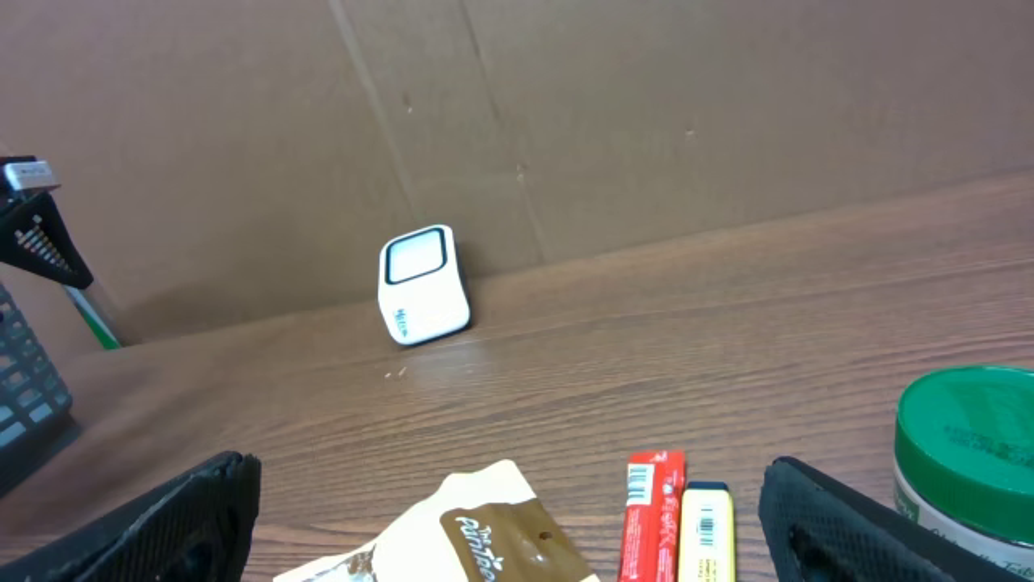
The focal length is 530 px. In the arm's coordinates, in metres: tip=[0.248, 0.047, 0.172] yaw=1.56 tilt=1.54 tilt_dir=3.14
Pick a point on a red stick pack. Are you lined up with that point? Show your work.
Red stick pack: pixel (650, 516)
Spot straight below the gripper: below the image
Error right in the image ≈ 0.023 m
Error up in the image ≈ 0.125 m
Image right, in the arm's axes = (cos(yaw), sin(yaw)) = (cos(1.56), sin(1.56)) = (0.011, 1.000)
Image up, in the arm's axes = (-sin(yaw), cos(yaw)) = (-1.000, 0.011)
Move = error right · image right + error up · image up = 0.023 · (0.011, 1.000) + 0.125 · (-1.000, 0.011) = (-0.125, 0.024) m
Target = tip + move = (0.248, 0.047) + (-0.125, 0.024) = (0.123, 0.071) m
Distance to move = √((-0.125)² + 0.024²) = 0.127 m
Lined up (within 0.02 m)? 0.127 ≥ 0.02, so no
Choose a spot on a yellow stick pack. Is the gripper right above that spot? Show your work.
Yellow stick pack: pixel (706, 534)
Spot straight below the gripper: below the image
Error right in the image ≈ 0.047 m
Error up in the image ≈ 0.107 m
Image right, in the arm's axes = (cos(yaw), sin(yaw)) = (cos(1.56), sin(1.56)) = (0.011, 1.000)
Image up, in the arm's axes = (-sin(yaw), cos(yaw)) = (-1.000, 0.011)
Move = error right · image right + error up · image up = 0.047 · (0.011, 1.000) + 0.107 · (-1.000, 0.011) = (-0.106, 0.048) m
Target = tip + move = (0.248, 0.047) + (-0.106, 0.048) = (0.142, 0.095) m
Distance to move = √((-0.106)² + 0.048²) = 0.116 m
Lined up (within 0.02 m)? 0.116 ≥ 0.02, so no
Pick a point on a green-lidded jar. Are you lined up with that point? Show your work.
Green-lidded jar: pixel (970, 453)
Spot straight below the gripper: below the image
Error right in the image ≈ 0.131 m
Error up in the image ≈ 0.063 m
Image right, in the arm's axes = (cos(yaw), sin(yaw)) = (cos(1.56), sin(1.56)) = (0.011, 1.000)
Image up, in the arm's axes = (-sin(yaw), cos(yaw)) = (-1.000, 0.011)
Move = error right · image right + error up · image up = 0.131 · (0.011, 1.000) + 0.063 · (-1.000, 0.011) = (-0.062, 0.132) m
Target = tip + move = (0.248, 0.047) + (-0.062, 0.132) = (0.186, 0.179) m
Distance to move = √((-0.062)² + 0.132²) = 0.146 m
Lined up (within 0.02 m)? 0.146 ≥ 0.02, so no
